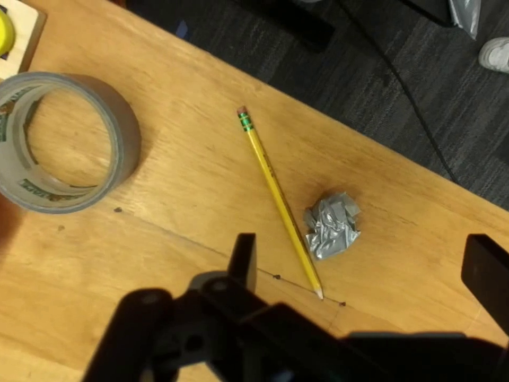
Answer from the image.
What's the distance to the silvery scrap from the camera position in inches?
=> 12.5 inches
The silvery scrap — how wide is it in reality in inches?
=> 1.9 inches
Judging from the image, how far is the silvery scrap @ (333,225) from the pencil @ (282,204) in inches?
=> 1.8 inches
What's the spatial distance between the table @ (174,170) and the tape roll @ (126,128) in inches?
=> 2.1 inches
